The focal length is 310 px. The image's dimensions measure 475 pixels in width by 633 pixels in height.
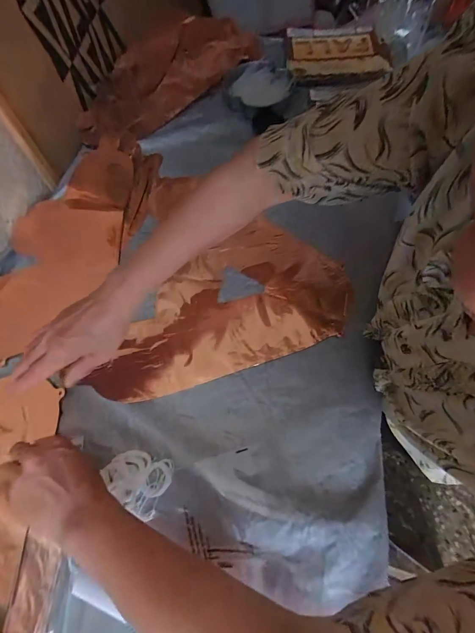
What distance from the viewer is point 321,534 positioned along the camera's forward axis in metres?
0.343

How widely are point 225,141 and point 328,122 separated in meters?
0.393

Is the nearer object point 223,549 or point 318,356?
point 223,549

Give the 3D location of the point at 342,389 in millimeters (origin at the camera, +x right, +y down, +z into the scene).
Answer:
(141, 98, 418)

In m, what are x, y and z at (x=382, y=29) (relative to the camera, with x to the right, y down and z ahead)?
(0.338, -0.666, 0.722)

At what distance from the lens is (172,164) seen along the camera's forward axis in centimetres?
62.1

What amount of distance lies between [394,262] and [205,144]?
1.546 ft

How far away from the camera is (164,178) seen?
57.0 cm

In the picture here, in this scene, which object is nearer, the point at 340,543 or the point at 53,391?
the point at 340,543

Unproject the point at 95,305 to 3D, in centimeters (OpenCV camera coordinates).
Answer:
(-15.5, -1.2, 33.8)

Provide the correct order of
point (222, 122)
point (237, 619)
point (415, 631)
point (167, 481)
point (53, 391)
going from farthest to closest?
point (222, 122), point (53, 391), point (167, 481), point (237, 619), point (415, 631)

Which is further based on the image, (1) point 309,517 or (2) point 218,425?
(2) point 218,425

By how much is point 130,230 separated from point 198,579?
1.589 feet

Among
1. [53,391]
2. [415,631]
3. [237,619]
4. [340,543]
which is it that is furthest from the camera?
[53,391]

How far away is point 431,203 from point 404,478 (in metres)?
1.038

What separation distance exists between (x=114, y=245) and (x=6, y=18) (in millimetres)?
419

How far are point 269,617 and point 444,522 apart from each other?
3.362ft

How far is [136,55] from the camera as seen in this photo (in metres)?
0.677

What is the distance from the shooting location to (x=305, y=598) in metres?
0.325

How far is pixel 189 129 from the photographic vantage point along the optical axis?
0.621 metres

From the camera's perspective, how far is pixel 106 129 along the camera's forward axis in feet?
2.184

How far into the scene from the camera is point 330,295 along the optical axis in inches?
18.46

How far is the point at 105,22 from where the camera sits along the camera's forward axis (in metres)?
0.746
